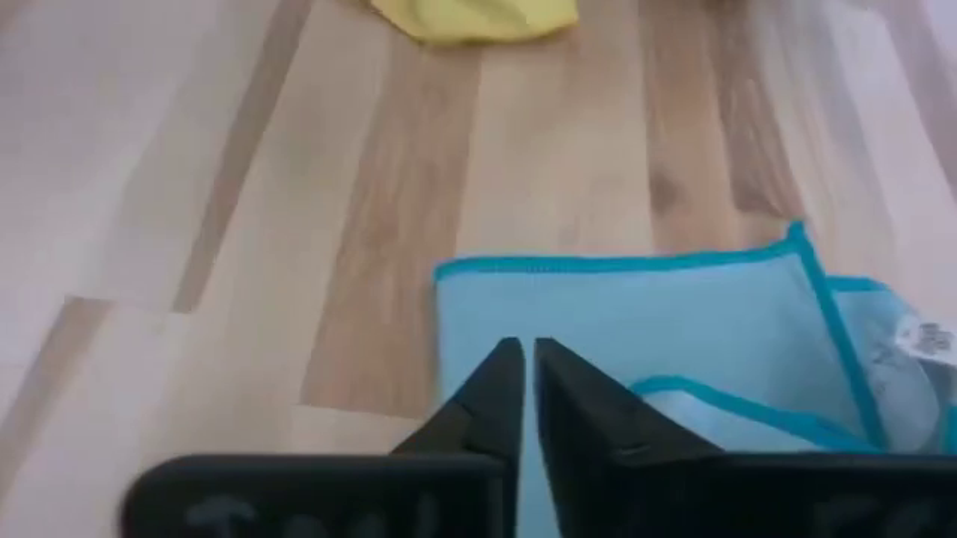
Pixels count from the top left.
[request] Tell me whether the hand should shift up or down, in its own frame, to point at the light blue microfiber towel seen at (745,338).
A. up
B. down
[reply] B
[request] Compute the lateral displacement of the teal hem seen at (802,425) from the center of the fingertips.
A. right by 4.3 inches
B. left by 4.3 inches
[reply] A
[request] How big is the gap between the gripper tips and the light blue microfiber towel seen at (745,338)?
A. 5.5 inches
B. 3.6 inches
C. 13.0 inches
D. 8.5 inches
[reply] A
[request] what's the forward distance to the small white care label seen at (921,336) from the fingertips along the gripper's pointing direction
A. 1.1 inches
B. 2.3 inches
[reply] B
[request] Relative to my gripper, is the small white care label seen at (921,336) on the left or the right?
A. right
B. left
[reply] A
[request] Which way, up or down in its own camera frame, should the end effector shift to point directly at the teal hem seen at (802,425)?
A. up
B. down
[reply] B
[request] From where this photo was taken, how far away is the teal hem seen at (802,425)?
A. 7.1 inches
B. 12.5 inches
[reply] A
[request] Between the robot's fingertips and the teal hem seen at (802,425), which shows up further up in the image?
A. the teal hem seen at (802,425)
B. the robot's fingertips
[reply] B
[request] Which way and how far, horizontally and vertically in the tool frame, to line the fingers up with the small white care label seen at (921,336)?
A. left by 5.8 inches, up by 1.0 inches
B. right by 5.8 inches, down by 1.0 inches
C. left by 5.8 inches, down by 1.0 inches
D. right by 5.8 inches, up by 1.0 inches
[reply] B
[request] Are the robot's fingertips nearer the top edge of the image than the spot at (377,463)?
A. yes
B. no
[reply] A
